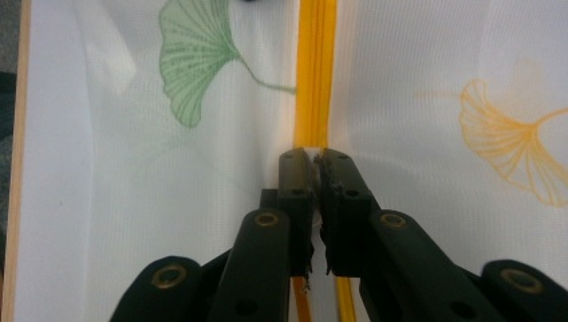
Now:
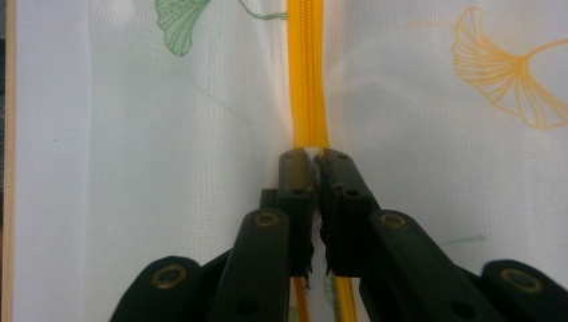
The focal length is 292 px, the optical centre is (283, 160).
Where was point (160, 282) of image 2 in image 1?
on the gripper
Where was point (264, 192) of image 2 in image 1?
on the gripper
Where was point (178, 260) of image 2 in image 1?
on the gripper
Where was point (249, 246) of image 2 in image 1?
on the gripper
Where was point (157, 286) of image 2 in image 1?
on the gripper
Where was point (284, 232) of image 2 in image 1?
on the gripper
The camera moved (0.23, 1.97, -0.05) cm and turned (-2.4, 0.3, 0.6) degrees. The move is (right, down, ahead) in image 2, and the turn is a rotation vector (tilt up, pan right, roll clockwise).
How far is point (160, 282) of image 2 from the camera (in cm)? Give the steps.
In image 1: it moves with the camera, so can't triangulate
Depth ≈ 5.4 cm
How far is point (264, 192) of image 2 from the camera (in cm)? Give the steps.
In image 1: it moves with the camera, so can't triangulate
Depth ≈ 8.8 cm
